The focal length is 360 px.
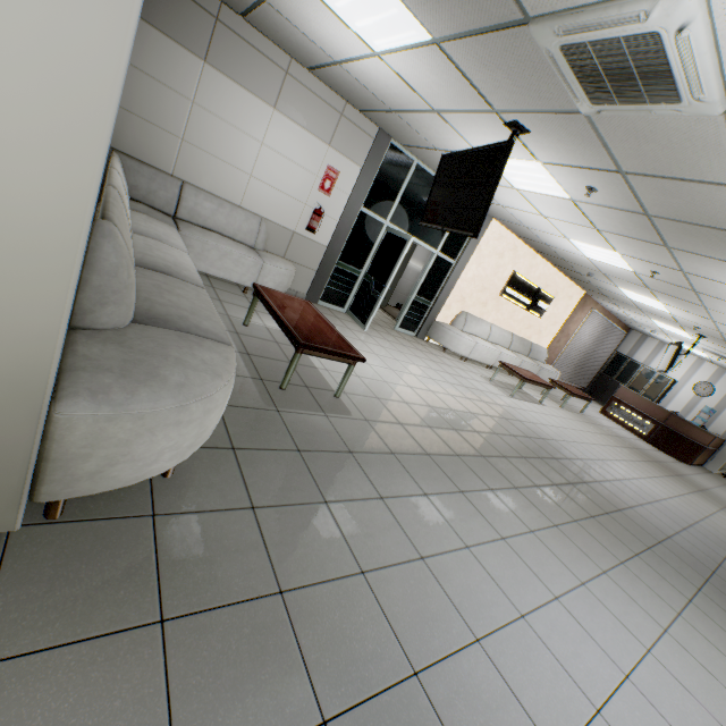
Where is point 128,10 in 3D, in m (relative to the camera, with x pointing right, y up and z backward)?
(-0.57, 0.86, -0.89)

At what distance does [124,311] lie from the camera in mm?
1843

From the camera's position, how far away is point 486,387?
7.82 meters

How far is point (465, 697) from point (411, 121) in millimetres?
6166

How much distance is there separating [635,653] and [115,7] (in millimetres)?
4044

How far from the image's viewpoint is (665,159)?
10.3 feet

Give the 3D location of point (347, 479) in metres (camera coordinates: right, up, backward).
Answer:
(-0.11, -0.86, -2.69)

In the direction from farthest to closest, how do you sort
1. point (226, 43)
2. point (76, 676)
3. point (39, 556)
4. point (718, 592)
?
point (226, 43), point (718, 592), point (39, 556), point (76, 676)

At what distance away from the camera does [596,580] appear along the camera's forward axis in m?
3.04

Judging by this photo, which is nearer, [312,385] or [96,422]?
[96,422]

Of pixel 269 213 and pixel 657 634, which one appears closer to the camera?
pixel 657 634

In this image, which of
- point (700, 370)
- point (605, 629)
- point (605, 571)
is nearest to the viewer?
point (605, 629)

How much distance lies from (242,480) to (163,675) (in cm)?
102

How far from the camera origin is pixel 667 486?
7.47 metres

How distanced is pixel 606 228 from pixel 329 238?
4516 mm

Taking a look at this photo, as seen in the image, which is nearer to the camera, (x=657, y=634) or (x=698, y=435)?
(x=657, y=634)

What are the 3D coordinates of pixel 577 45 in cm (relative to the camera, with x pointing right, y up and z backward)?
(139, 205, -235)

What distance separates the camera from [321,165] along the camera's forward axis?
6.12m

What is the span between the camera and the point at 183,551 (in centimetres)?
165

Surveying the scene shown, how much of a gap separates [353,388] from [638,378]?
15.0 metres

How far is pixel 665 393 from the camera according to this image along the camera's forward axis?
45.6 ft

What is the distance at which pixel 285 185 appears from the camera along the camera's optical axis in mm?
6004

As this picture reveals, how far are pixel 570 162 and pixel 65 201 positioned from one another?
471cm
